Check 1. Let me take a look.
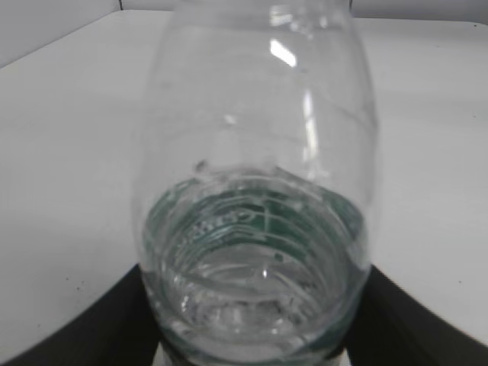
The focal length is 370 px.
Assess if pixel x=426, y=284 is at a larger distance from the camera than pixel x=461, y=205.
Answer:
No
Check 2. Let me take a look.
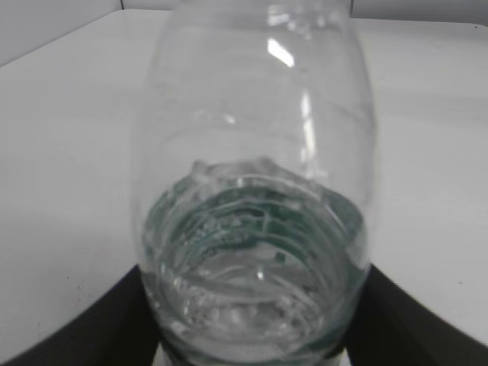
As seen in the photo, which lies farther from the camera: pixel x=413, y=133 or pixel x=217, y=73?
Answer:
pixel x=217, y=73
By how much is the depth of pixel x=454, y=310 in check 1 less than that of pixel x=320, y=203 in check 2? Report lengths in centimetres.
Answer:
6.5
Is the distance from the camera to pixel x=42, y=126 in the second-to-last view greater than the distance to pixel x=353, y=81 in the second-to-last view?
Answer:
No
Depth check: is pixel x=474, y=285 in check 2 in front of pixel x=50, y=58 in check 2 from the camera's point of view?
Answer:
Yes
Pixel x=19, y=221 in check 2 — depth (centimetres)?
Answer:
23.8
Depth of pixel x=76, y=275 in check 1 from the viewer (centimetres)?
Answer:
20.3
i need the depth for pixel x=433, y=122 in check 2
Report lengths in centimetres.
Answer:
32.5
